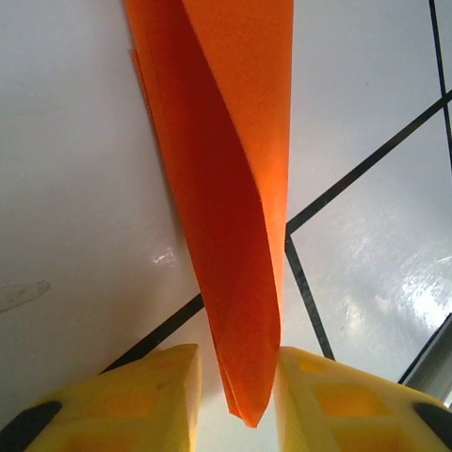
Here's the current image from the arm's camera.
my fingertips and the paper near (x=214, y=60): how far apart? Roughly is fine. roughly 7 centimetres
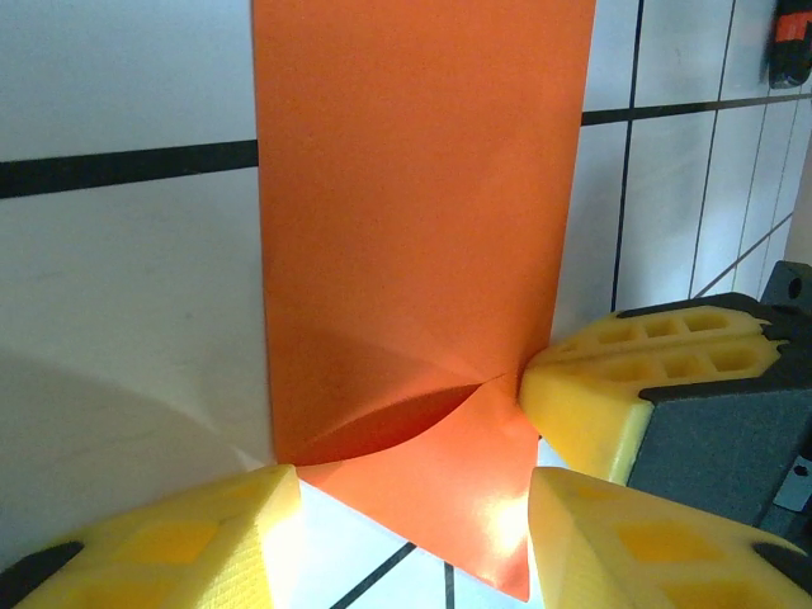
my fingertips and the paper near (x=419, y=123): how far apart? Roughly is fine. roughly 7 centimetres
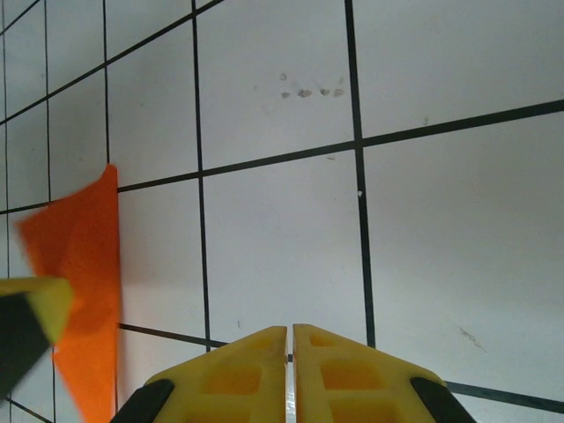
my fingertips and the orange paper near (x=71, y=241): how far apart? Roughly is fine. roughly 24 centimetres
